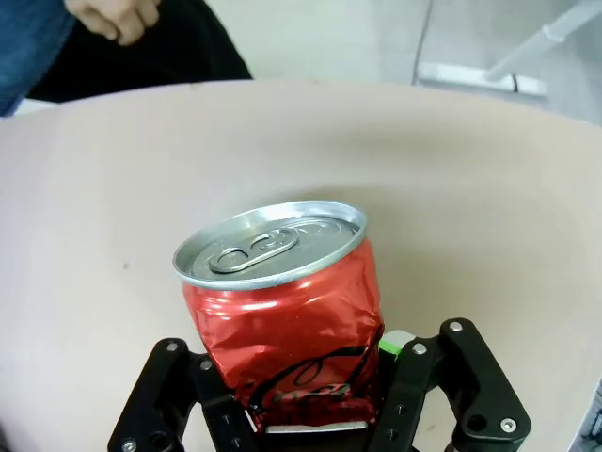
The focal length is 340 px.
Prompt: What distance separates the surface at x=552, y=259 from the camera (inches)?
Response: 5.3 in.

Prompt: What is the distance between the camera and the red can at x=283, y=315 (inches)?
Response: 3.6 in.

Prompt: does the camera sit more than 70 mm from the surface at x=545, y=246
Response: Yes.

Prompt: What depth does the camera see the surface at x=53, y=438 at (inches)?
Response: 8.9 in.

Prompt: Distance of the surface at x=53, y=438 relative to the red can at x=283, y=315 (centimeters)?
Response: 31.7 cm.

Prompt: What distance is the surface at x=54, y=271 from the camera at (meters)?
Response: 0.203 m.

